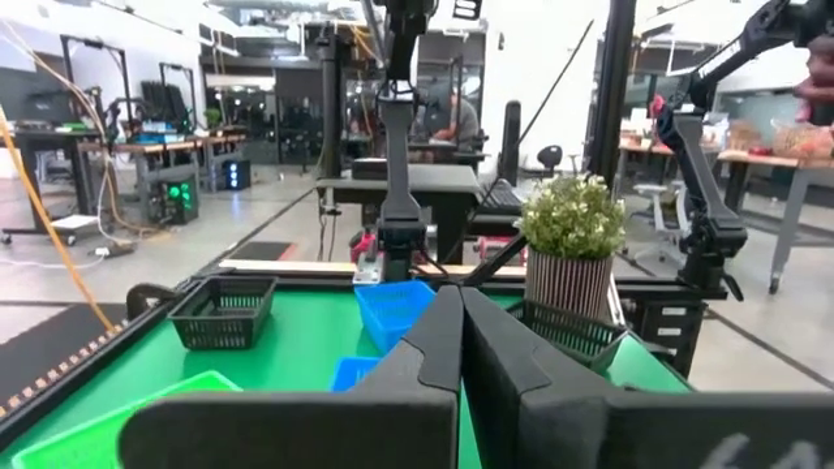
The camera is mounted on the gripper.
[request] How big is the gap between the gripper tips and the green basket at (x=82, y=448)? Answer in metres. Return JSON.
[reply] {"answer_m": 0.393}
